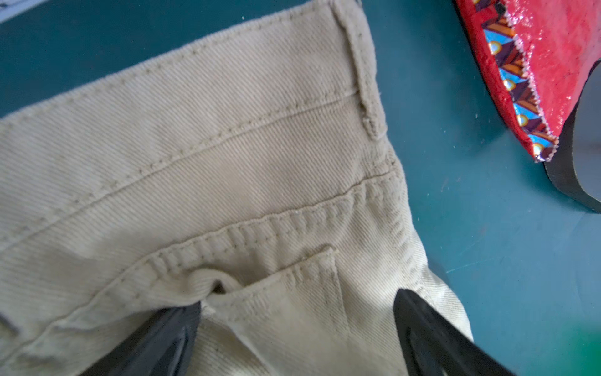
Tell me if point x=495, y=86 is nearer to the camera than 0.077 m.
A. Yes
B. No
B
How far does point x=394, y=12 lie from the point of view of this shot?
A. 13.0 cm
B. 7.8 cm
A
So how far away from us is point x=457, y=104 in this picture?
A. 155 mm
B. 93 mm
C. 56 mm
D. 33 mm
A
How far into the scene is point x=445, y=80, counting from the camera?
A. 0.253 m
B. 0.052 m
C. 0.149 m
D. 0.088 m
C
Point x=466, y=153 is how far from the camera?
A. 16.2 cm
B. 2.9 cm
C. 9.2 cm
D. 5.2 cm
A
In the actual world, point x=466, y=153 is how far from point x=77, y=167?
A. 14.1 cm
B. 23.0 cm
B
